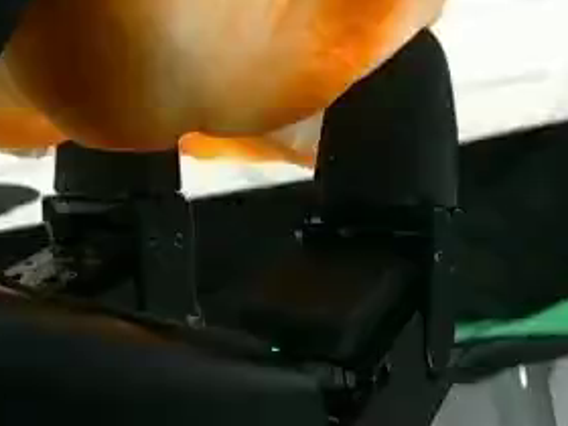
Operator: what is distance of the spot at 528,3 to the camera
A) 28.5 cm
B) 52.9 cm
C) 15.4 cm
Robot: A
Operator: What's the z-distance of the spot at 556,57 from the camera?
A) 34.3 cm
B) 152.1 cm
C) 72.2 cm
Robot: A
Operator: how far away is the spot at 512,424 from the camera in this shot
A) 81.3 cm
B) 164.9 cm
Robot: B
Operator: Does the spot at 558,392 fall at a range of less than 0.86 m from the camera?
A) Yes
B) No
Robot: B
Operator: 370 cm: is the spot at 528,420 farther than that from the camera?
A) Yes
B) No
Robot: B
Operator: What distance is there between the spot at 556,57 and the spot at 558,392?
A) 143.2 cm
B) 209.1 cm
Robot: A
